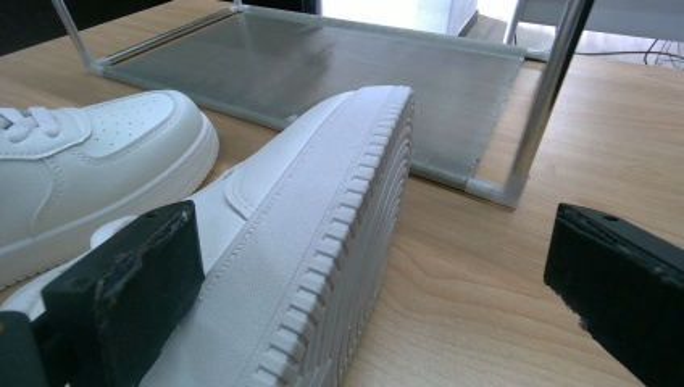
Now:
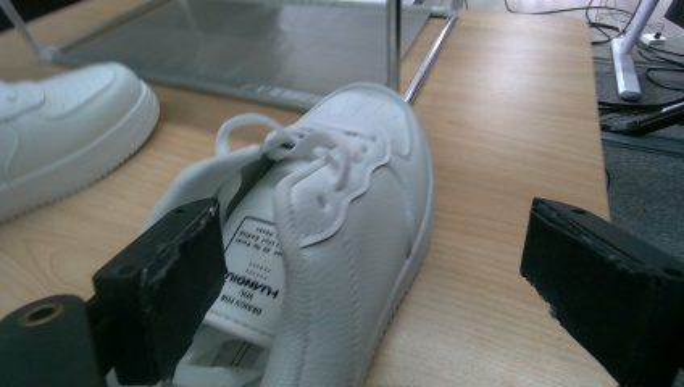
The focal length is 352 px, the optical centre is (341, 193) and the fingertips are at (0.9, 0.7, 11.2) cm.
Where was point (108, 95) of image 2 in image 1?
[166, 132]
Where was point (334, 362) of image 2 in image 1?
out of view
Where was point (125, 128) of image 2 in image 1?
[180, 171]
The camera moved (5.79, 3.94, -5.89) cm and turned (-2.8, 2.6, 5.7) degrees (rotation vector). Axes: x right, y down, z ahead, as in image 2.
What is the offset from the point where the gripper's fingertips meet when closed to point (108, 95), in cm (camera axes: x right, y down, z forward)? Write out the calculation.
Match in image 1: (166, 132)
Lens distortion: small
Corrected for the turn = (166, 132) rotated by (2.8, -2.6, -5.7) degrees = (138, 132)
Shift in y = 132 − 95 = 37 px
Pixels from centre = 132 − 193 = -61 px
Depth = (focal length × move down − pixels from centre × move ahead) / shift = (352 × 3.94 − (-61) × (-5.89)) / 37 = (1386.88 − 359.29) / 37 = 1027.59 / 37 = 27.8 cm
Right of the camera ≈ -18.6 cm
Down from the camera ≈ -7.8 cm
Offset = (right, down, depth) − fingertips = (-18.6, -7.8, 27.8) − (0.9, 0.7, 11.2) = (-19.5, -8.5, 16.6) cm
Is that point where the fingertips would close? no
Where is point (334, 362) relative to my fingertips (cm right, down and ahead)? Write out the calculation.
Match in image 1: out of view, so can't triangulate
Depth ≈ 12.5 cm
Right of the camera = (x − centre x) × depth / focal length = (334 − 341) × 12.5 / 352 = -0.2 cm
Down from the camera = (y − centre y) × depth / focal length = (362 − 193) × 12.5 / 352 = 6.0 cm
Offset = (right, down, depth) − fingertips = (-0.2, 6.0, 12.5) − (0.9, 0.7, 11.2) = (-1.1, 5.3, 1.3) cm
Is that point where the fingertips would close? no
